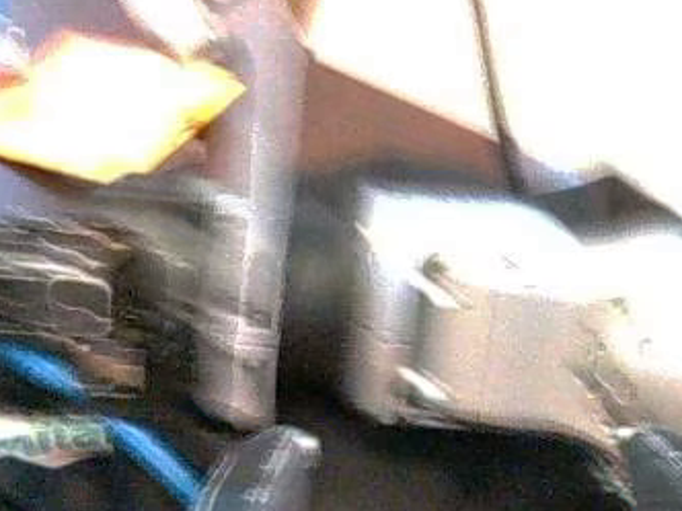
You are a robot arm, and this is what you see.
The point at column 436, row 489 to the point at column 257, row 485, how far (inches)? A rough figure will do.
roughly 4 inches
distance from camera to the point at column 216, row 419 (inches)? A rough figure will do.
roughly 7 inches
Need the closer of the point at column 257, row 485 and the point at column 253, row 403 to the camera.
the point at column 257, row 485
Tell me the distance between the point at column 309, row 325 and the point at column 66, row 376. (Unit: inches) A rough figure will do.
roughly 2 inches
